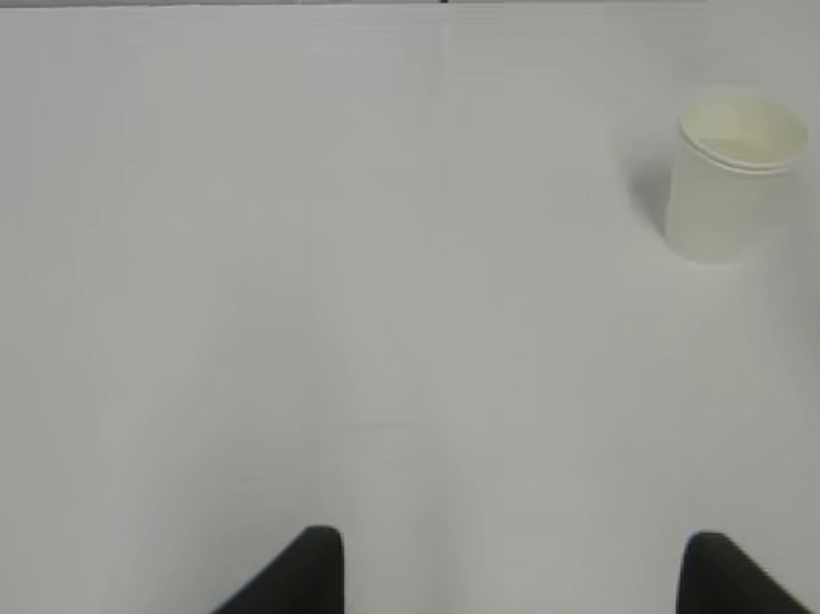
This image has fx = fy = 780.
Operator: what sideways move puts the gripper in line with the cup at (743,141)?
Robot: 14.1 cm right
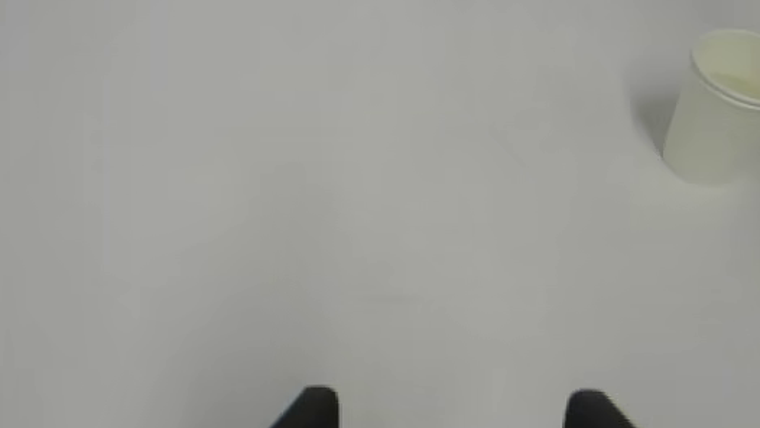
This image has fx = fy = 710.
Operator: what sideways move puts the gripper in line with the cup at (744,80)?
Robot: 19.7 cm right
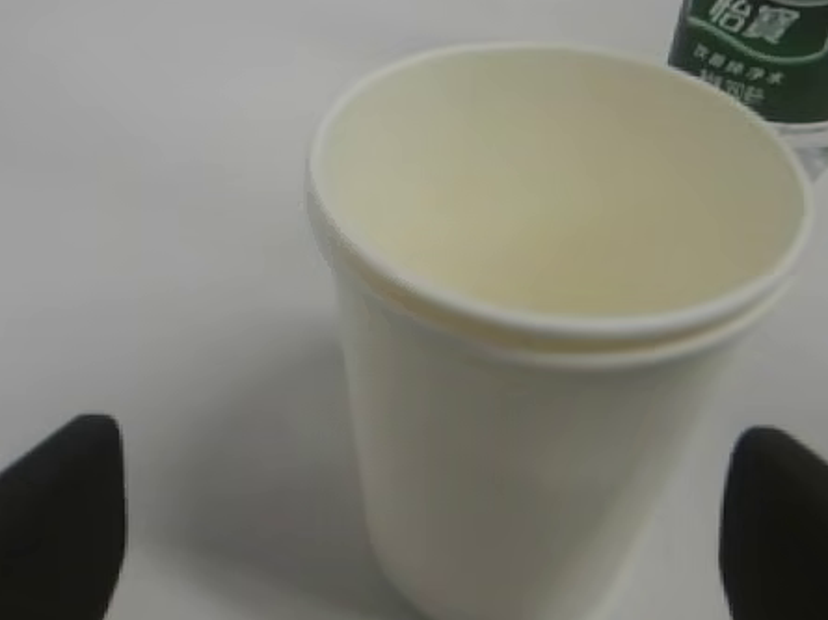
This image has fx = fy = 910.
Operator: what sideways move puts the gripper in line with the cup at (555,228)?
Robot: 2.3 cm right
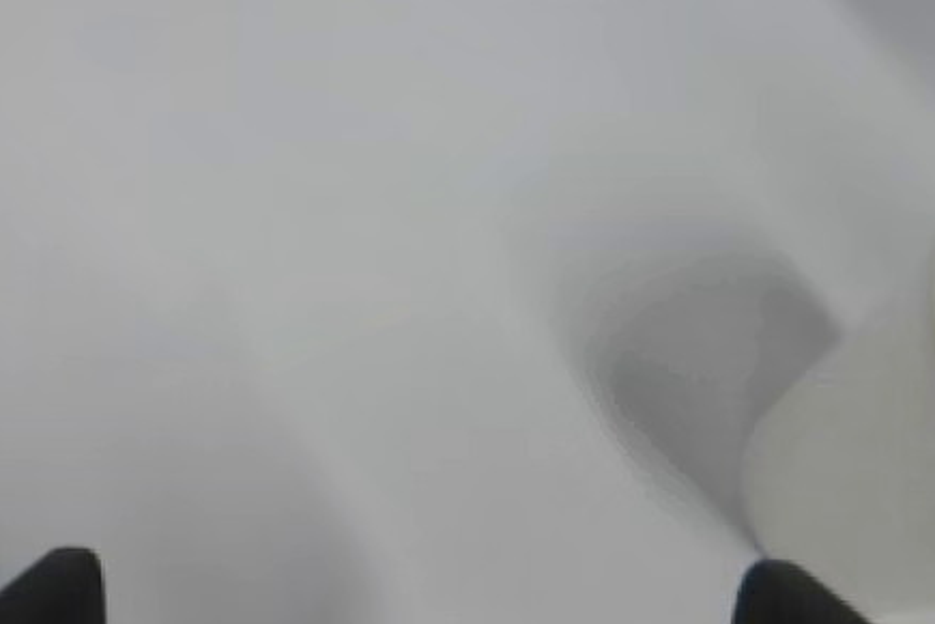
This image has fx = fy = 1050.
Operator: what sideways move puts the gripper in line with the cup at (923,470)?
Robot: 8.6 cm right
